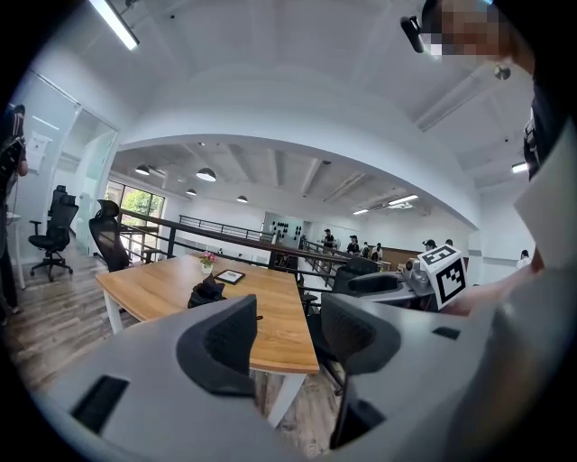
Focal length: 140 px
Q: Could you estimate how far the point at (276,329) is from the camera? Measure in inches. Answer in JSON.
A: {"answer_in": 17.9}
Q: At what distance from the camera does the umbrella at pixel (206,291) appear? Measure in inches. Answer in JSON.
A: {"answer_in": 17.6}
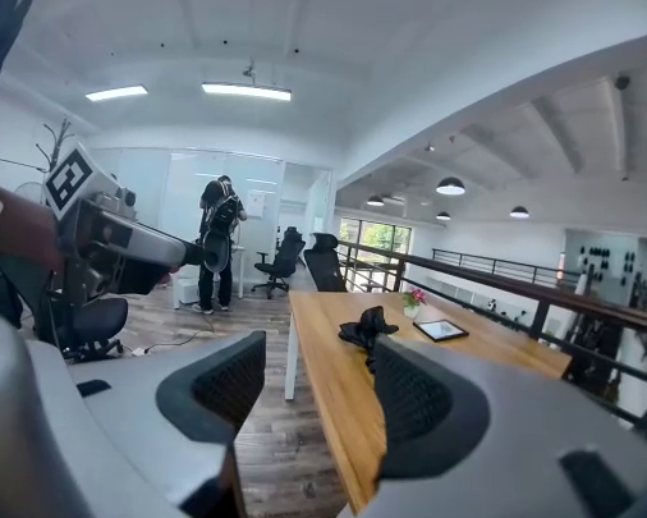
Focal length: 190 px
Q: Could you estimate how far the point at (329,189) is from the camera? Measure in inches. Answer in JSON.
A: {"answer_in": 139.3}
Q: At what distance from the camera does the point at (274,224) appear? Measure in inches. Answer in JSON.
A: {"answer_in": 135.6}
